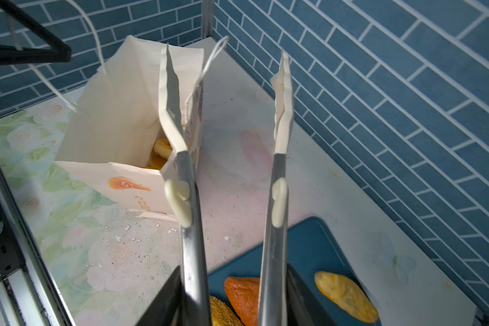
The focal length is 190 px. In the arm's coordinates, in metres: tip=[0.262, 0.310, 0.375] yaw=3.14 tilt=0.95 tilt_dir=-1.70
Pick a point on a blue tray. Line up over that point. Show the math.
Blue tray: at (314, 252)
Spot straight below the gripper: (199, 271)
Gap right in the picture ≈ 0.275 m
Gap up in the picture ≈ 0.035 m
Picture right, in the arm's axes = (cos(yaw), sin(yaw)) = (cos(3.14), sin(3.14)) = (-1.000, 0.002)
Picture up, in the arm's axes = (-sin(yaw), cos(yaw)) = (-0.002, -1.000)
Move = gap right * picture right + gap up * picture up = 0.275 * (-1.000, 0.002) + 0.035 * (-0.002, -1.000) = (-0.275, -0.034) m
Goal = tip + move = (0.262, 0.310) + (-0.275, -0.034) = (-0.013, 0.276) m
Distance to move = sqrt((-0.275)^2 + (-0.034)^2) = 0.277 m
Lined up already (within 0.02 m)? 0.277 >= 0.02, so no
